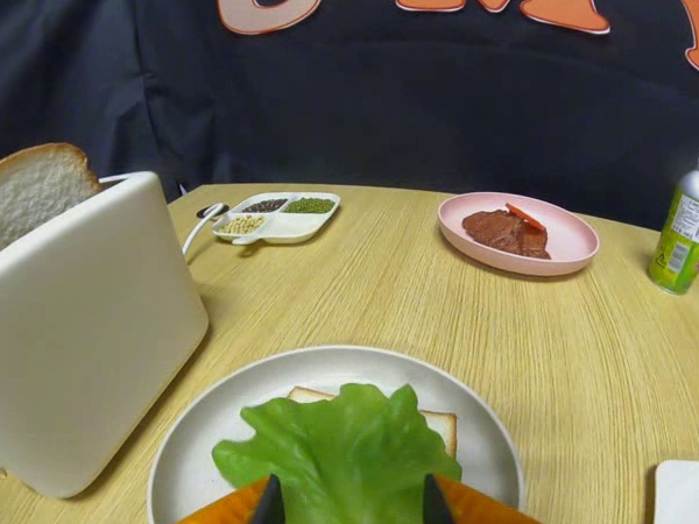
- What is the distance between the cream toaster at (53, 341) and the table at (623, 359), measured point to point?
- 41.4 cm.
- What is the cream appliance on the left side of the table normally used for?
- It is normally used for toasting slices of bread.
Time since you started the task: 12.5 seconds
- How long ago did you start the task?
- I started the task 12.5 seconds ago.
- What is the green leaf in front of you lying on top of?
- A slice of bread.
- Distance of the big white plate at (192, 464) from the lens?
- 17.5 cm.
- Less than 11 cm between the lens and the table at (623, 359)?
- No.
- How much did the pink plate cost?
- Can't tell from the photo.
